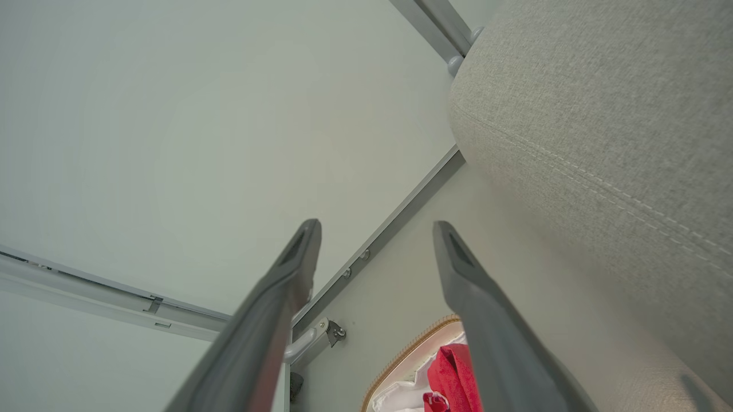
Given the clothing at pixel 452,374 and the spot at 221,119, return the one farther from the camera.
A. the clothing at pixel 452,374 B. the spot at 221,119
B. the spot at 221,119
